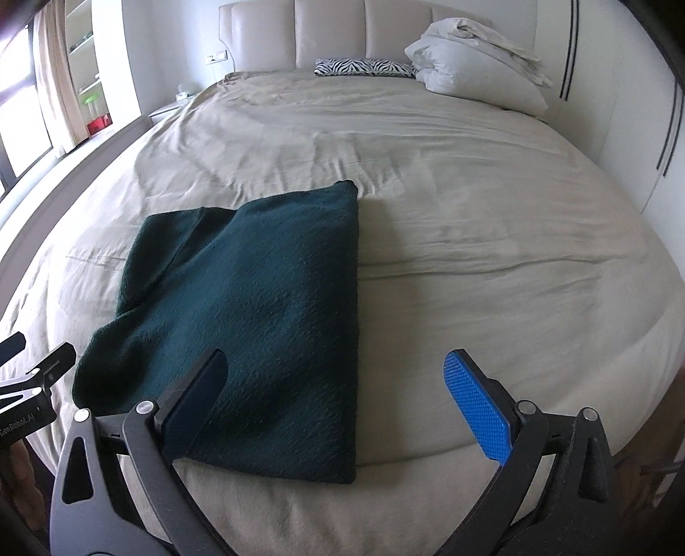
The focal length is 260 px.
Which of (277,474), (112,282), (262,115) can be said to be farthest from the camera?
(262,115)

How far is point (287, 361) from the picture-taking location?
18.4 centimetres

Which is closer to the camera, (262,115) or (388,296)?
(388,296)

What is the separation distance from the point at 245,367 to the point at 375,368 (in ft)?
0.33

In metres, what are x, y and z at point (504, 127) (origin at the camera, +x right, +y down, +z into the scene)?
(0.545, -0.475, 0.613)

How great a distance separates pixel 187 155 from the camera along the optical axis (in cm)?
48.4

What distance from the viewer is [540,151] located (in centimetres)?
51.2

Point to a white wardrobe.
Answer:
(642, 107)

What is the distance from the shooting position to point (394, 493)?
136 mm

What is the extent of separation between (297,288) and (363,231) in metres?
0.12

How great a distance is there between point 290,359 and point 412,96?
39.18 inches

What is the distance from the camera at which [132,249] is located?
0.25 meters

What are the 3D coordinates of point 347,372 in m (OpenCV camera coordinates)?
(0.010, 0.073, 0.190)

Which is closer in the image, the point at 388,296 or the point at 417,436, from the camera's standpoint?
the point at 417,436

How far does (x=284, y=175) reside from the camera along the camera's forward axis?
0.39m

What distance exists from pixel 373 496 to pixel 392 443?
1.75 inches

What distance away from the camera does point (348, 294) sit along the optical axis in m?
0.23

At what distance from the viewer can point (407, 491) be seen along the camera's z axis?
0.445 feet
